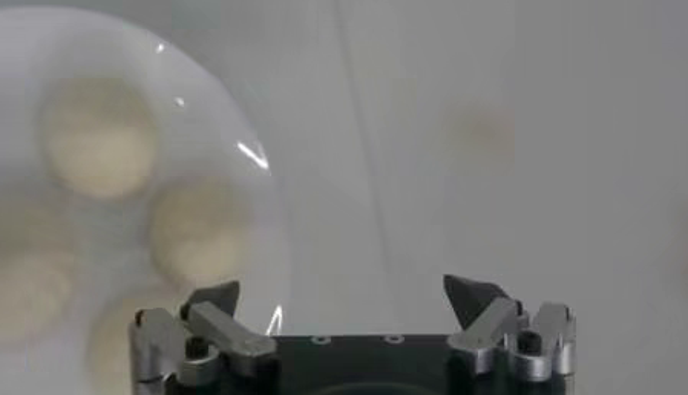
Which of the two, point [13, 57] or point [515, 62], is further from the camera?
=> Point [515, 62]
Estimate the camera's range to point [305, 39]. Roughly is fine.
=> 55 centimeters
What's the additional depth of point [351, 77] compared with point [500, 63]? Roughly is fine.
=> 8 centimeters
How far off is point [501, 221] from whoever took this picture? Roughly is fine.
=> 53 centimeters
Camera-to-point [360, 253] range? Roughly is fine.
=> 56 centimeters
